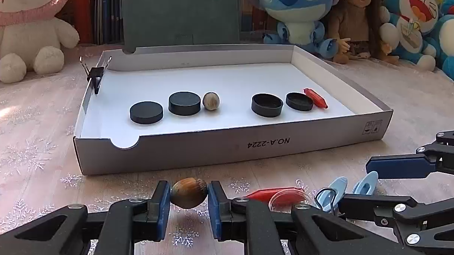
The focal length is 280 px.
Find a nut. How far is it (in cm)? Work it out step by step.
Pixel: (189, 192)
Endpoints: (187, 209), (191, 177)
Size in the image = sqrt((191 - 187)**2 + (209 - 177)**2) = 32 px
Real size ~ 1.9 cm
Depth = focal length * real size / size in the image = 280 * 1.9 / 32 = 16.6 cm
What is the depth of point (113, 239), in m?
0.07
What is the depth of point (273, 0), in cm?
46.6
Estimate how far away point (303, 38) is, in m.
0.48
